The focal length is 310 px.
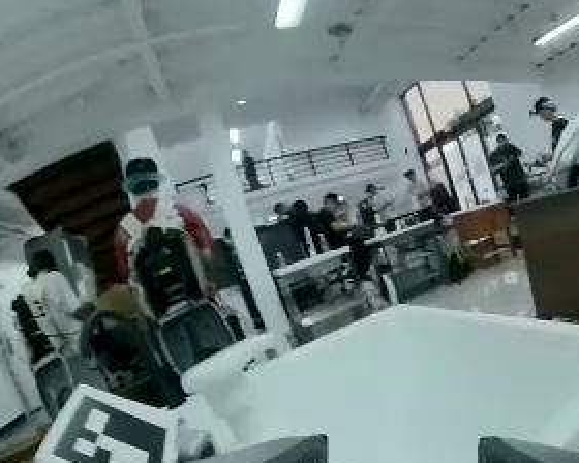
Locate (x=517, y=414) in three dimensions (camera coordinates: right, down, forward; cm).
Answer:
(39.2, 32.9, 39.2)

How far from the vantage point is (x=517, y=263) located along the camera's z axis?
2.812 meters

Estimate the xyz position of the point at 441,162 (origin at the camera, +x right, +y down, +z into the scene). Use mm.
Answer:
(2332, -1190, 4592)

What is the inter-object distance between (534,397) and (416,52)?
4.234m

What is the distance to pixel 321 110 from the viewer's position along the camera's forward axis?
509.6cm

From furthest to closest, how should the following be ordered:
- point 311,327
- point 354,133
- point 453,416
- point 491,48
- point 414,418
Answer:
point 354,133, point 491,48, point 311,327, point 414,418, point 453,416

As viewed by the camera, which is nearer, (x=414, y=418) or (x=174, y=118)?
(x=414, y=418)

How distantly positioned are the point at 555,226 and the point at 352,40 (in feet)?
9.675

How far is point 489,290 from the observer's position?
7.786 feet

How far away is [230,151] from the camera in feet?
10.568

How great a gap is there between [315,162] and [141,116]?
2.704m

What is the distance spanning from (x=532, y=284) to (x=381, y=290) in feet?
6.578

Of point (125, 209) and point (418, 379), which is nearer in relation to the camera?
point (418, 379)

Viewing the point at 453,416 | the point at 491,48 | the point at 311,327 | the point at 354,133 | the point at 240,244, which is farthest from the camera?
the point at 354,133

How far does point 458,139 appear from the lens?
171.95 inches

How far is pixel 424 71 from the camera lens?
3.708 m

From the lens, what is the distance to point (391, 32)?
10.165ft

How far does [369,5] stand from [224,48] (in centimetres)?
136.1

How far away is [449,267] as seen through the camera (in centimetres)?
311.9

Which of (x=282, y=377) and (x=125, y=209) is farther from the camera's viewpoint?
(x=125, y=209)

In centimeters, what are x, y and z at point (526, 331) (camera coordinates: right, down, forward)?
(38.6, 16.2, 39.7)

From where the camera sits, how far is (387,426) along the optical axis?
739 millimetres

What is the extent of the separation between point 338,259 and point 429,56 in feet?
9.910
